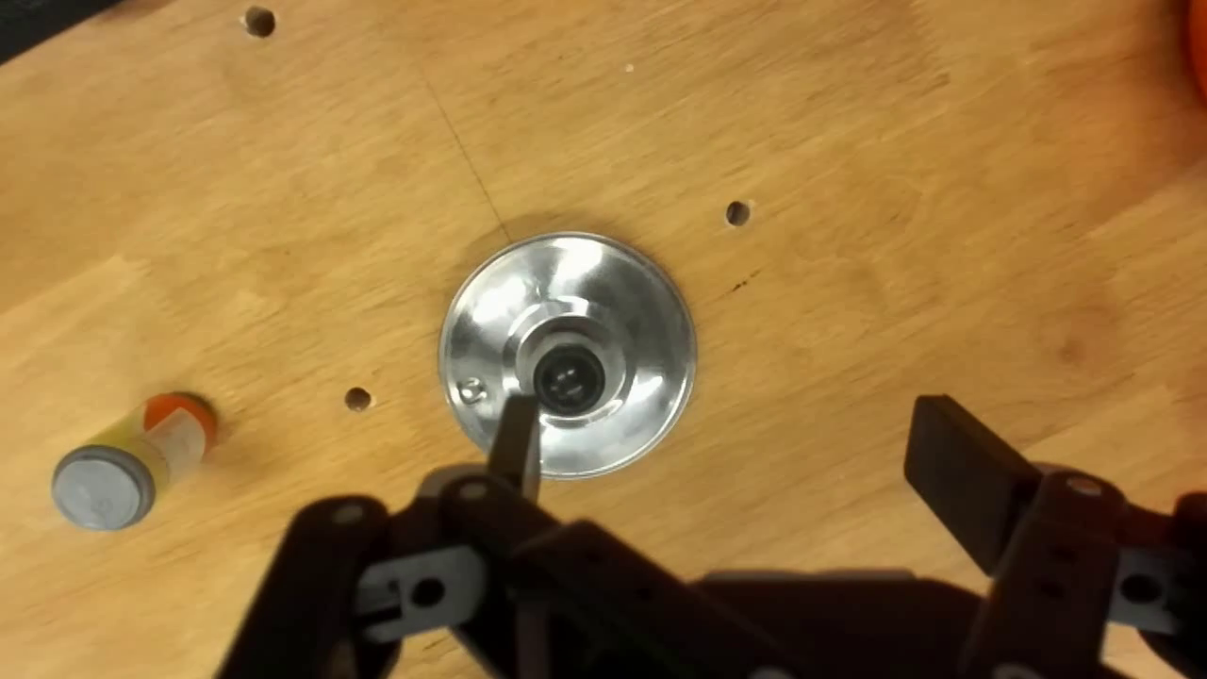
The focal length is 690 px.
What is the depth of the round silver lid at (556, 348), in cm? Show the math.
True size ≈ 9.3 cm
Endpoints: (451, 304), (685, 403)
Size in the image = √((685 − 451)² + (403 − 304)²) = 254 px
Distance = focal length × true size / size in the image = 690 × 9.3 / 254 = 25.3 cm
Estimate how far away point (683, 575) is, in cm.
28.9
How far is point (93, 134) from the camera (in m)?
0.23
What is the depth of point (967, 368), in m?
0.28
